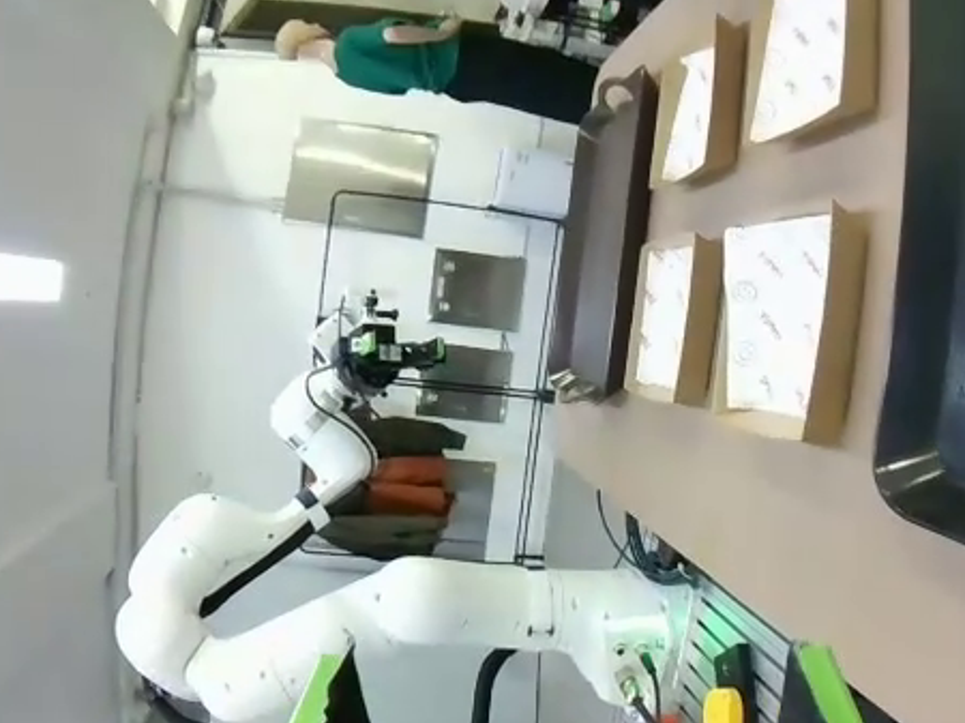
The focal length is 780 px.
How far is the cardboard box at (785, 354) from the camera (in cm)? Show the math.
Physical size ≈ 14.3 cm
Opposite edges: (779, 435), (797, 217)
Size in the image = sqrt((797 - 779)^2 + (435 - 217)^2) = 219 px
Distance from the camera = focal length * physical size / size in the image = 780 * 14.3 / 219 = 50.9 cm
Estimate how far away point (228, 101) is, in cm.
397.7
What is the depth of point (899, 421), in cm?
36.2
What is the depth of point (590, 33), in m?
2.811
